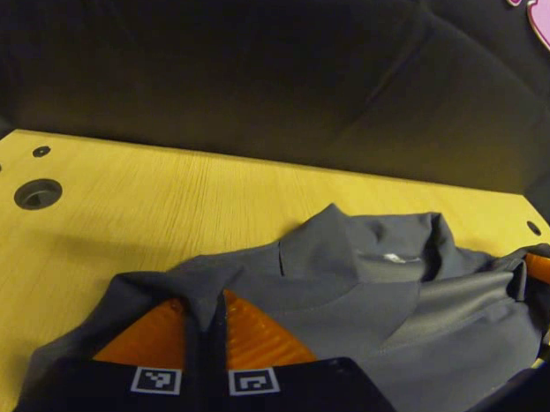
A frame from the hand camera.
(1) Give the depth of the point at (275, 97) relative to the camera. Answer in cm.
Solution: 28 cm
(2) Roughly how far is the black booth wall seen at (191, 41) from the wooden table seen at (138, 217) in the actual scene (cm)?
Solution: 19 cm
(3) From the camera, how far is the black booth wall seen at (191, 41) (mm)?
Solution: 206 mm
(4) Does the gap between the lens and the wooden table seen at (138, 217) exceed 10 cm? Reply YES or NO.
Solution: YES
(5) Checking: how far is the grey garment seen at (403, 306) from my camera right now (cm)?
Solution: 21 cm
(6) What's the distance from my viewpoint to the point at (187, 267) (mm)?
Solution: 210 mm
